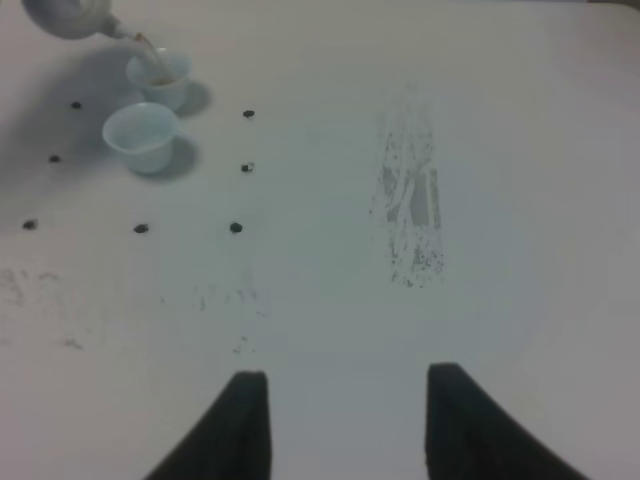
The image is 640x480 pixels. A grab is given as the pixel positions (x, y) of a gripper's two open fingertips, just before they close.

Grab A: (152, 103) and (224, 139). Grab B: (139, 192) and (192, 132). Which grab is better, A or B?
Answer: B

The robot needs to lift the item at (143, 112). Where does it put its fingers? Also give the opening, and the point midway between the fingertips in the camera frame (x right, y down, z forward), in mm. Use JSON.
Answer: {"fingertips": [[98, 164], [196, 140]], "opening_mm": 81, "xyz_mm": [-145, -74, 509]}

